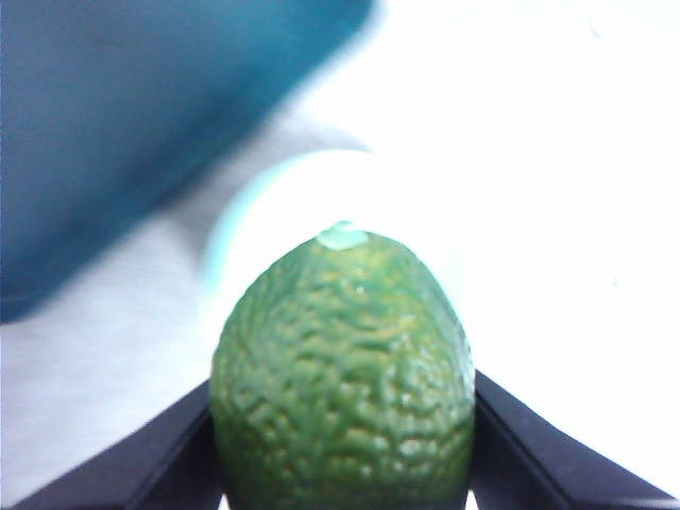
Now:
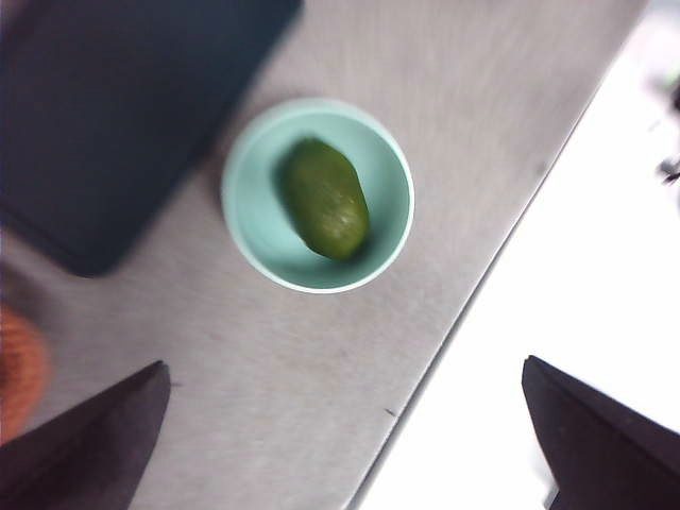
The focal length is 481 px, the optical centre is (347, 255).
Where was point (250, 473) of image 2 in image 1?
out of view
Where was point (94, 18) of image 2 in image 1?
out of view
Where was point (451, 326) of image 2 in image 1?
hidden
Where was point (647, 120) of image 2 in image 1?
out of view
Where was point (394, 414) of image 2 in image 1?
out of view
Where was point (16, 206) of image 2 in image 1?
out of view
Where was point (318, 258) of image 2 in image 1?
hidden
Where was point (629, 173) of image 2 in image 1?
out of view
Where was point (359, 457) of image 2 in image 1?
out of view
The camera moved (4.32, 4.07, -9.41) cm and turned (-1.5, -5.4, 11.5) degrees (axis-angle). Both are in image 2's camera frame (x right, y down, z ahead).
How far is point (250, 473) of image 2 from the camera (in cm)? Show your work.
Match in image 1: out of view, so can't triangulate
Estimated depth: about 35.2 cm
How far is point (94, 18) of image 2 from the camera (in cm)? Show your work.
Match in image 1: out of view, so can't triangulate
Estimated depth: about 34.6 cm
